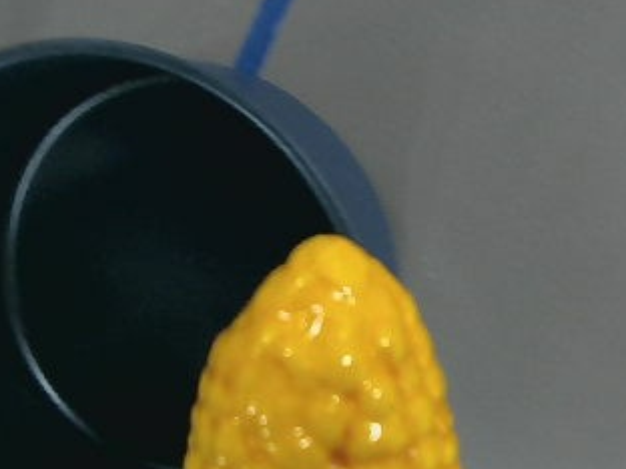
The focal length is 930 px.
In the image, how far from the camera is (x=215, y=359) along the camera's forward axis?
14.5 cm

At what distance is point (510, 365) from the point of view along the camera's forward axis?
1.073 feet

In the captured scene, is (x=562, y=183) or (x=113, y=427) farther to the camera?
(x=113, y=427)

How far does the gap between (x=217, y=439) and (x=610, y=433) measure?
221 mm

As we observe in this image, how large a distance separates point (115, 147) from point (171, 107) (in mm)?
27

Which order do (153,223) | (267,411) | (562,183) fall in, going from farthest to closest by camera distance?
(153,223), (562,183), (267,411)

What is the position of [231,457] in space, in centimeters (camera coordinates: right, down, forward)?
(-1.2, 3.2, 13.4)

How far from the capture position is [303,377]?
0.132 m

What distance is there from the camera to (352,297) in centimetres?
13.9

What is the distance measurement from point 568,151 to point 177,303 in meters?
0.148

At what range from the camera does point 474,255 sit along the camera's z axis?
1.060ft

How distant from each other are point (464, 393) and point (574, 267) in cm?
5.8

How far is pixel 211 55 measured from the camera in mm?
331

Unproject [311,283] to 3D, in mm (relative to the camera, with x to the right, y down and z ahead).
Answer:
(0, 7, 141)

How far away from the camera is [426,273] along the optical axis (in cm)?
32.8

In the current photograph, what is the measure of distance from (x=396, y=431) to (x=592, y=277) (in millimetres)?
199

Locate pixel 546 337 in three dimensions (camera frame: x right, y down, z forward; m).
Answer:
(0.079, 0.035, 0.323)

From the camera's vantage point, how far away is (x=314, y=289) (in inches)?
5.50

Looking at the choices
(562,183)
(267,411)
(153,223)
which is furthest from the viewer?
(153,223)

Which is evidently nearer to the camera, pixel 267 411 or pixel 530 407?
pixel 267 411

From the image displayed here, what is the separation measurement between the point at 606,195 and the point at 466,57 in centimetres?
6.4

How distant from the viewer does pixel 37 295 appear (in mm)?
355
